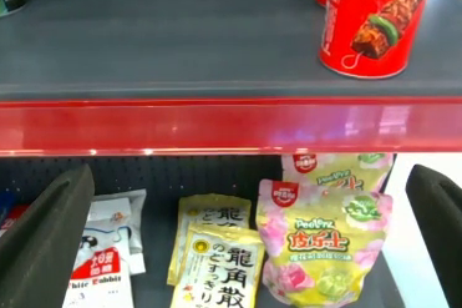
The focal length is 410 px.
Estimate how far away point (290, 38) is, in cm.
35.1
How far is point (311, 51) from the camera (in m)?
0.328
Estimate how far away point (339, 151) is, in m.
0.304
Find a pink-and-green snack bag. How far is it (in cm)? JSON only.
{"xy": [321, 223], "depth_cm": 56.7}
